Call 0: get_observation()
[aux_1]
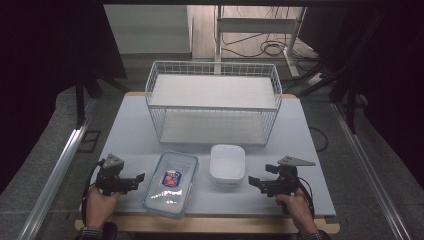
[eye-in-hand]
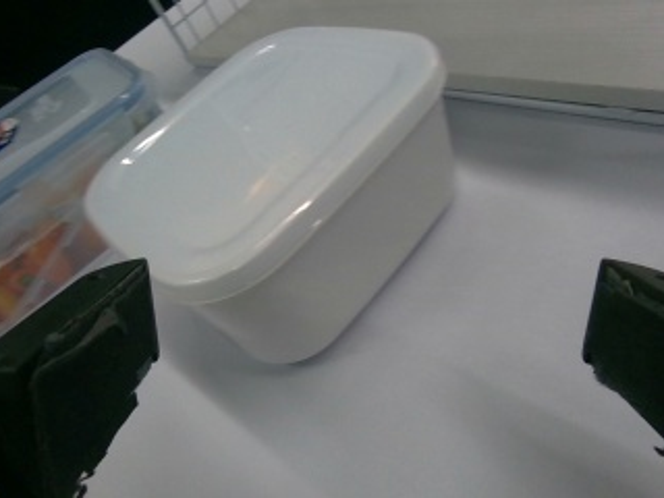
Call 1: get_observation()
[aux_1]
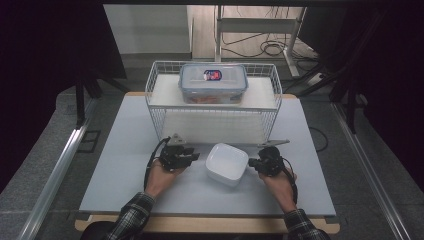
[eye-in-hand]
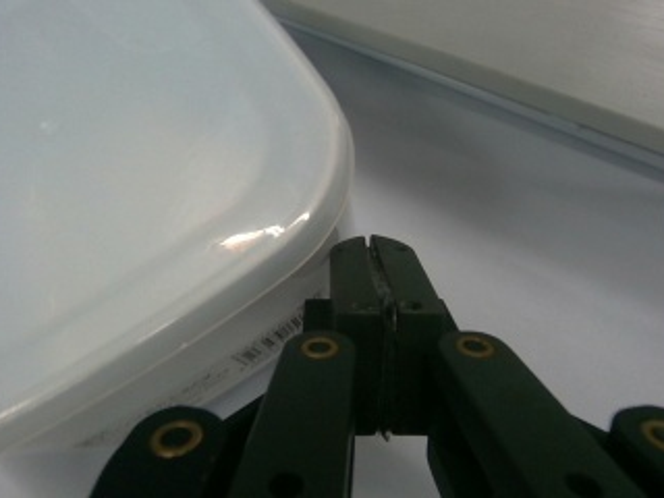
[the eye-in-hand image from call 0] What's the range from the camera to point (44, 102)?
About 26 centimetres
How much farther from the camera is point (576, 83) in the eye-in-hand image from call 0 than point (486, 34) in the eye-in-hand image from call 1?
3 centimetres
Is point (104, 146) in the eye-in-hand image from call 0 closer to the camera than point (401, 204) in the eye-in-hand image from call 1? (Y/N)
N
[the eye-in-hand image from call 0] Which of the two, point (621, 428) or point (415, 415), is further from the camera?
Point (415, 415)
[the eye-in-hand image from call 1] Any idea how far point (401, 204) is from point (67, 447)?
About 12 centimetres
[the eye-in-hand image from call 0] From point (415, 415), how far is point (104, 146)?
About 19 centimetres
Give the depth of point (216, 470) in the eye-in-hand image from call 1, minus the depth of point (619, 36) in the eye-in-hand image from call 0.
-14 centimetres
